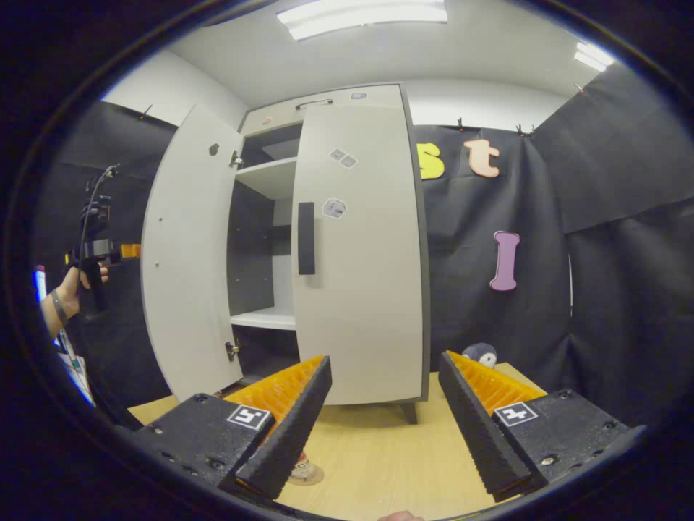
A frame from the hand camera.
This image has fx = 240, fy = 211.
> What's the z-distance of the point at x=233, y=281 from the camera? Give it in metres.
0.611 m
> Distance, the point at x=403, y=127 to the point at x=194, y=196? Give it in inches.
20.9 in
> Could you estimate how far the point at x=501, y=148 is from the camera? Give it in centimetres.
89.2 cm
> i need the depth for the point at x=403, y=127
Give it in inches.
18.5 in
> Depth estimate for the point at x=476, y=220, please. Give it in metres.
0.922 m
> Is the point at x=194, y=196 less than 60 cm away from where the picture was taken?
yes
